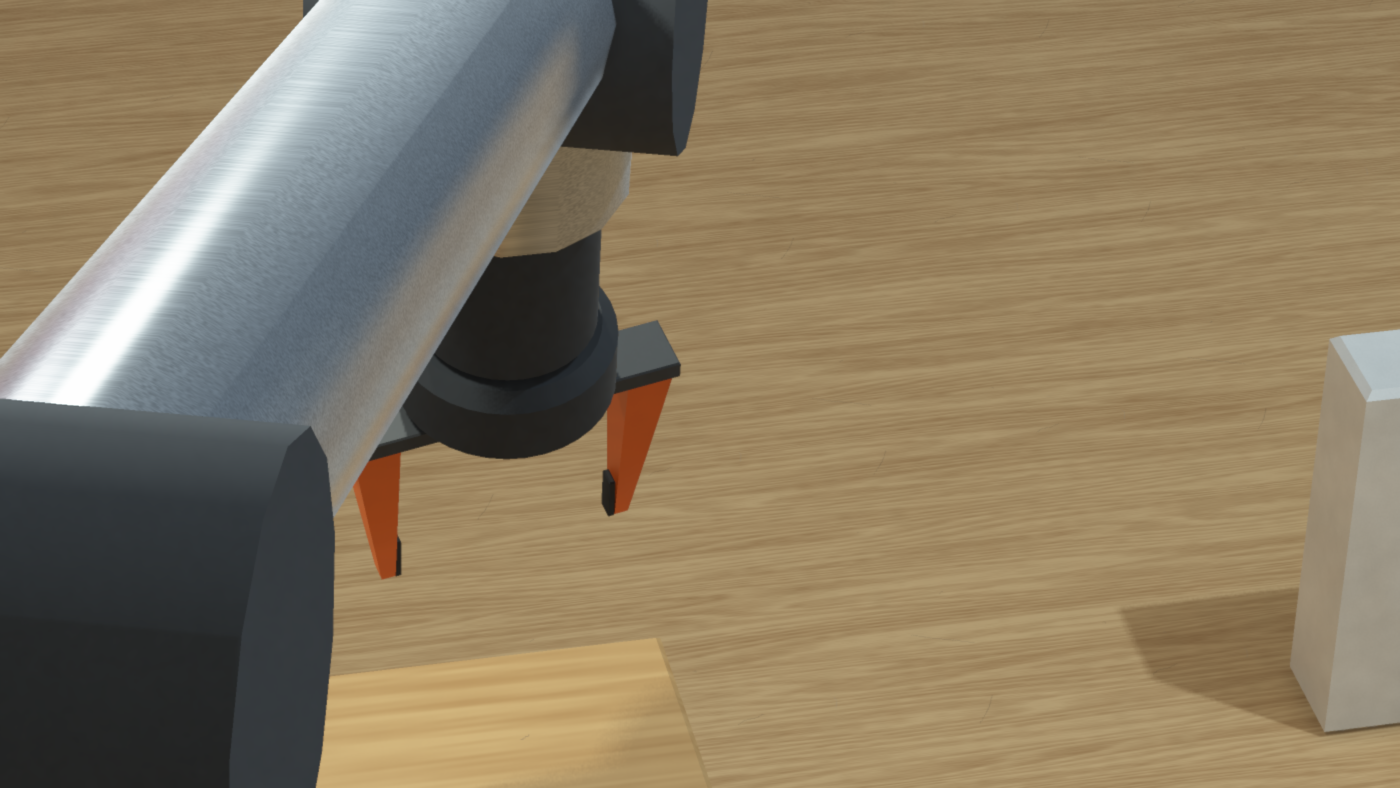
### camera distance: pixel (1317,49) less than pixel (1243,766)? Reply YES or NO.
NO

### Give me the depth of pixel (1012,478).
about 2.61 metres

### For my depth test, please say which of pixel (1397,708) and pixel (385,484) is the farther object.
pixel (1397,708)

### i need the depth for pixel (385,529)
about 1.29 metres

### How far into the scene is pixel (612,486), counting from the camera?
about 1.32 metres

### If I drew a straight line from pixel (1317,49) to pixel (1243,766), how long would it be?
about 0.76 metres

